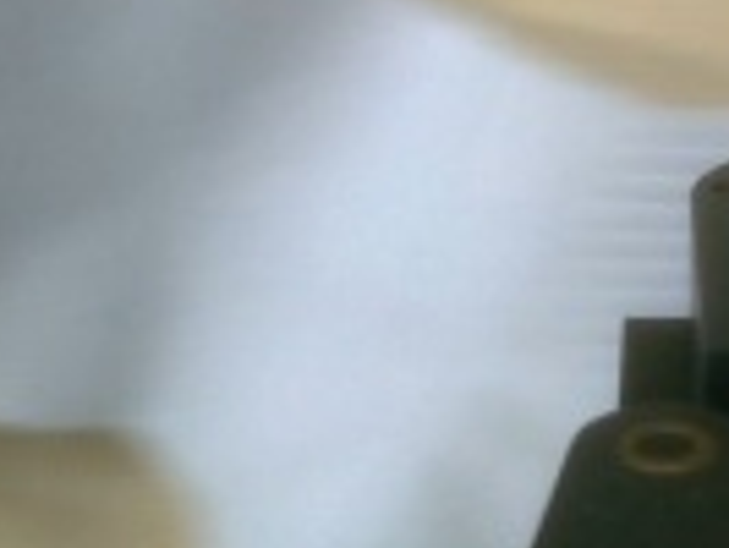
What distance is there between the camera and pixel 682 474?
6.7 centimetres

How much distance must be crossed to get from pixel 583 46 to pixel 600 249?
1.15 inches

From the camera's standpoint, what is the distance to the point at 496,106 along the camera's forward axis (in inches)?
6.74

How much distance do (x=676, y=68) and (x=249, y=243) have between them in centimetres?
7.2

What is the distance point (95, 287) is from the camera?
19.2 centimetres

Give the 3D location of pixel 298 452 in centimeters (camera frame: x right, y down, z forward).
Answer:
(-0.8, 2.6, 18.5)

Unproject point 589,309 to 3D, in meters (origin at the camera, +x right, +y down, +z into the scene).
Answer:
(0.030, 0.005, 0.158)

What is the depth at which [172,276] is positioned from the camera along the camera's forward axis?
0.634ft

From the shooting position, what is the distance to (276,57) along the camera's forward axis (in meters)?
0.19

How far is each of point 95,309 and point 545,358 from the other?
0.230 ft

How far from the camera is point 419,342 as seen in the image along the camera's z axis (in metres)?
0.17

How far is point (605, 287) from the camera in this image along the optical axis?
0.516 ft

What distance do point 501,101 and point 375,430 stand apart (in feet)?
0.17

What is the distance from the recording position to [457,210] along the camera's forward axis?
0.569 feet

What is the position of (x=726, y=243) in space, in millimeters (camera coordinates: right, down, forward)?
(26, -2, 84)

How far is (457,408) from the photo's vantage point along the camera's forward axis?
0.17 meters

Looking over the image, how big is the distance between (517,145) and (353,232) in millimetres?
30
